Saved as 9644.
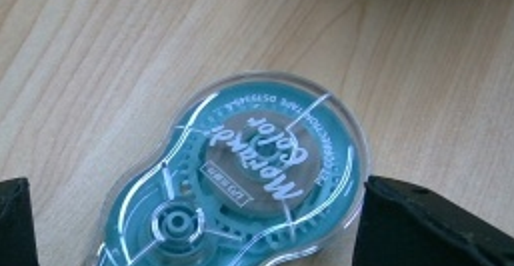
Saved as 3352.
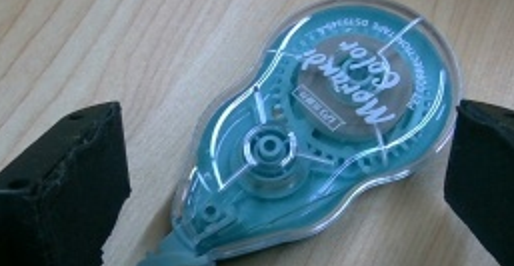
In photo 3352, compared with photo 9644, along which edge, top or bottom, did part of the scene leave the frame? top
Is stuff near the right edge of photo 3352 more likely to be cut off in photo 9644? no
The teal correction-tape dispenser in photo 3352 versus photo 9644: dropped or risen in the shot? risen
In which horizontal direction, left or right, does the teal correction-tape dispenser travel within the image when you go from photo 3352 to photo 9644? left
